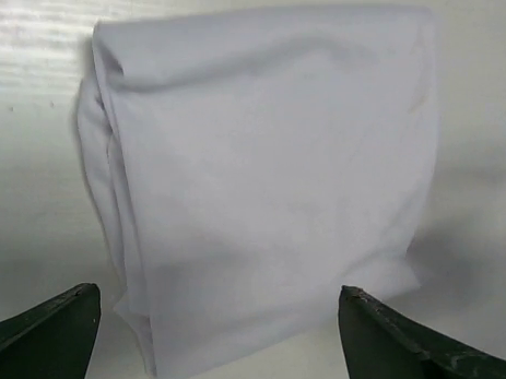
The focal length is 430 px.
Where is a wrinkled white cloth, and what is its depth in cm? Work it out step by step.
Location: (258, 143)
Endpoints: (250, 10), (280, 339)
Apparent span = sqrt((280 - 250)^2 + (339 - 10)^2) = 330 px
Physical span ≈ 21.8 cm
Distance from the camera = focal length * physical span / apparent span = 430 * 21.8 / 330 = 28.4 cm
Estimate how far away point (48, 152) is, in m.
0.217
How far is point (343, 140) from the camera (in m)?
0.294
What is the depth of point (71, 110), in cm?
21.6
